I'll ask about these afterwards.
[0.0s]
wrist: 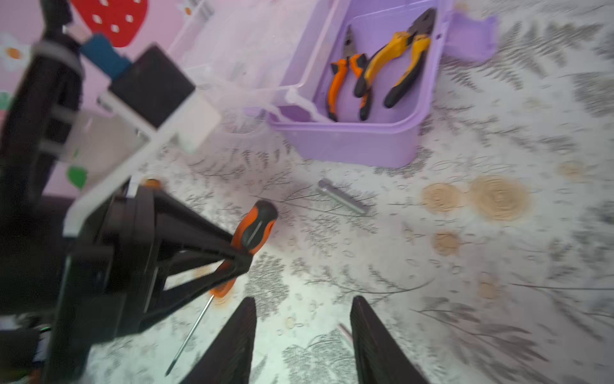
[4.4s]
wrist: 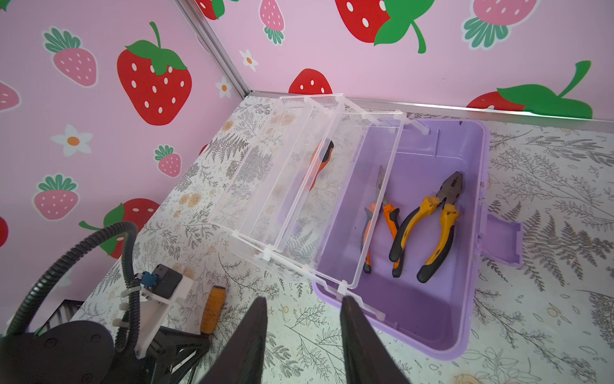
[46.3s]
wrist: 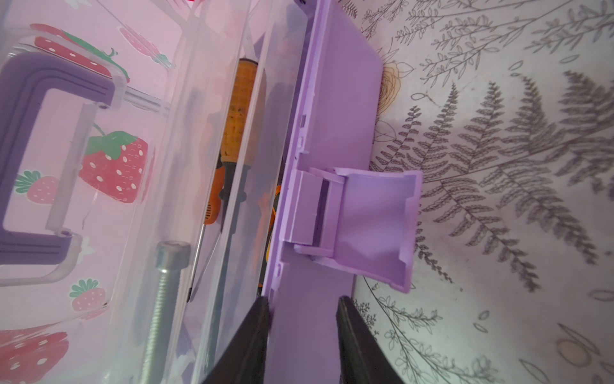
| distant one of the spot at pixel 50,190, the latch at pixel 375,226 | the spot at pixel 50,190 |
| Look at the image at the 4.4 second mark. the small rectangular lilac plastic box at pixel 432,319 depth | 255 mm |
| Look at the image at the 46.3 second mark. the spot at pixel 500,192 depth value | 100 mm |
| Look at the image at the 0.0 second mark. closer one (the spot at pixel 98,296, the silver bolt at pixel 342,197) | the spot at pixel 98,296 |
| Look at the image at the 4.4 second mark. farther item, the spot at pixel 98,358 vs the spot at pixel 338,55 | the spot at pixel 338,55 |
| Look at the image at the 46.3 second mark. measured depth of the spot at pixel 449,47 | 132 mm |
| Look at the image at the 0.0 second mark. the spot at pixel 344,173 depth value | 248 mm |
